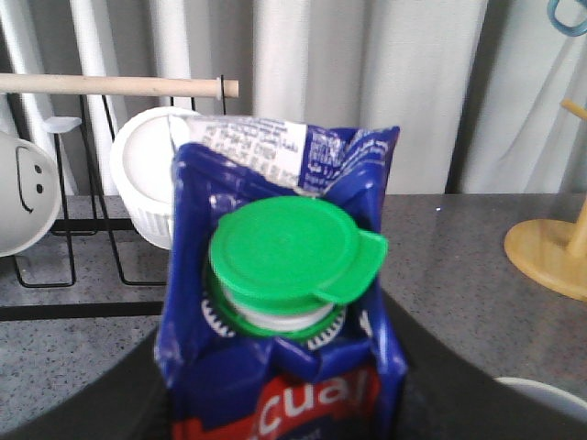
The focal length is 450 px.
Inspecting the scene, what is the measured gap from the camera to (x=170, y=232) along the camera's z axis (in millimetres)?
296

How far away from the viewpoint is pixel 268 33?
46.2cm

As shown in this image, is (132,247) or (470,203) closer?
(132,247)

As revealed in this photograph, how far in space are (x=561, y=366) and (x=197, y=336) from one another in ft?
1.139

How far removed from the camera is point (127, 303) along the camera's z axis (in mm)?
364

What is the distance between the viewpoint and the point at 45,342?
0.339 m

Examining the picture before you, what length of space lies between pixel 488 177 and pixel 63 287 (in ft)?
1.618

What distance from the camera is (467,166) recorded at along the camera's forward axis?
0.570m

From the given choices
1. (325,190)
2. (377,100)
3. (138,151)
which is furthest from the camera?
(377,100)

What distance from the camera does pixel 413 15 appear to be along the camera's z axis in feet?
1.561

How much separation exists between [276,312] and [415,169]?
500 millimetres

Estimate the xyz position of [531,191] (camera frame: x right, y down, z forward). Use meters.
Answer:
(0.301, -0.011, 0.574)

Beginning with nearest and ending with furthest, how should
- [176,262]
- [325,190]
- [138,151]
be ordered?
[176,262]
[325,190]
[138,151]

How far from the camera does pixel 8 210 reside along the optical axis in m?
0.290

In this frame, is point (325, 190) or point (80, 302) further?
point (80, 302)

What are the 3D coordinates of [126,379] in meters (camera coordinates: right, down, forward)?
(-0.028, 0.030, 0.075)

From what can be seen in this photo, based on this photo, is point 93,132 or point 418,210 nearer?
point 93,132

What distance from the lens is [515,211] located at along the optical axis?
53.4cm

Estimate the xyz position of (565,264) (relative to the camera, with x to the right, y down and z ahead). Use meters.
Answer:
(0.256, 0.061, 0.428)

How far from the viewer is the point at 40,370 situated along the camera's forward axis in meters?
0.316

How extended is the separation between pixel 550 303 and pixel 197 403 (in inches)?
15.78

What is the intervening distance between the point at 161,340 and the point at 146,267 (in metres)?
0.354

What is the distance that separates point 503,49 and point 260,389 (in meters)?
0.531
